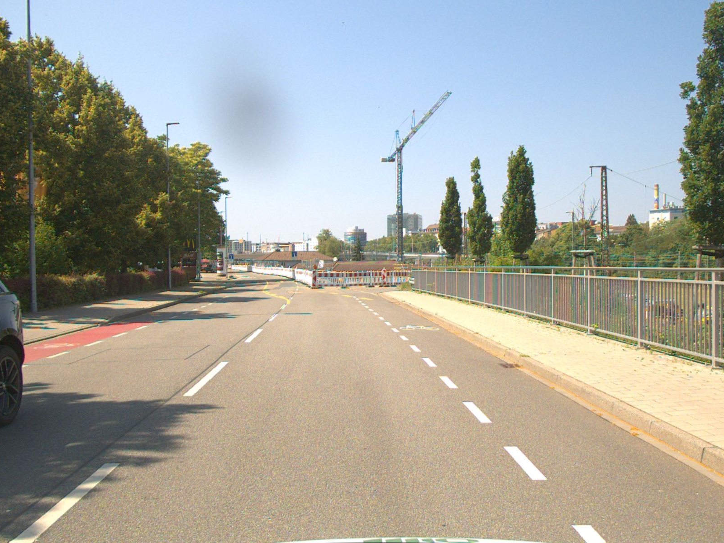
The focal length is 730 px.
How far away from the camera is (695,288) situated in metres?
10.5

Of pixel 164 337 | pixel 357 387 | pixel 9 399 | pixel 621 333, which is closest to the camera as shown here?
pixel 9 399

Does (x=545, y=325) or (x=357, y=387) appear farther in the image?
(x=545, y=325)

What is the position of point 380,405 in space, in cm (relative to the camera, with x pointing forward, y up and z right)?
(819, -143, 21)

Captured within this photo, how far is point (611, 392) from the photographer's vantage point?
8.42 m

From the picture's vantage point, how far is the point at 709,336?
10067 mm

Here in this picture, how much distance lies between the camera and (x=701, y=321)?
10333 millimetres

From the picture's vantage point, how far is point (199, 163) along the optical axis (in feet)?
245

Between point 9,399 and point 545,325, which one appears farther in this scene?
point 545,325

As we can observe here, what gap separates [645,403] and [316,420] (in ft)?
11.3

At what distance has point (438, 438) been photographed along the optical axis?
657cm

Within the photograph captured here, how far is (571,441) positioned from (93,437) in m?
4.31

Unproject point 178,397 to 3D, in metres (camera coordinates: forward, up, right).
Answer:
(8.56, -1.39, -2.13)

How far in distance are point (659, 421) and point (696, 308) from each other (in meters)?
4.20

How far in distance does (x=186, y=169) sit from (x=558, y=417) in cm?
5979

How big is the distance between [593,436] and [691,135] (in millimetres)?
8539

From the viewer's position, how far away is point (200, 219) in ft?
249

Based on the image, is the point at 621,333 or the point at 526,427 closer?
the point at 526,427

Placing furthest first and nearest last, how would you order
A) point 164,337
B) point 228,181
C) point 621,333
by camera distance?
point 228,181
point 164,337
point 621,333

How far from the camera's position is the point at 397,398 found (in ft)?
28.2

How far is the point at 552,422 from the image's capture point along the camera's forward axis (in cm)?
731

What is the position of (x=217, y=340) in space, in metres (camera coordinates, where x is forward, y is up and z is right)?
(15.16, -1.36, -2.97)

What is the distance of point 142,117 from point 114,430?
44.6 metres
